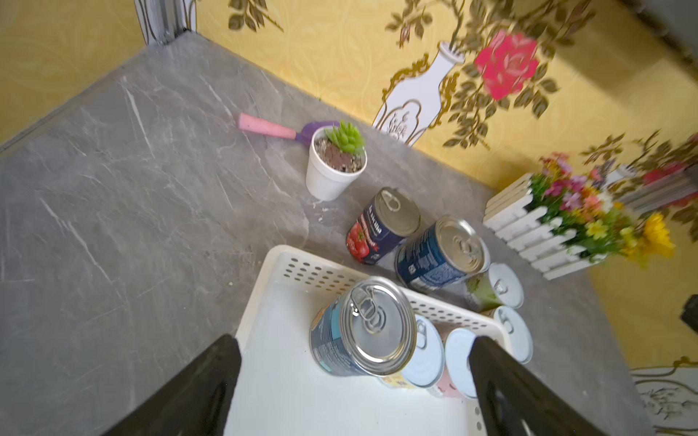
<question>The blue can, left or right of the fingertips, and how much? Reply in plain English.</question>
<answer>12 millimeters right or so.</answer>
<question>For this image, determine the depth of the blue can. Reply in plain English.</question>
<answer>The depth is 234 millimeters.</answer>
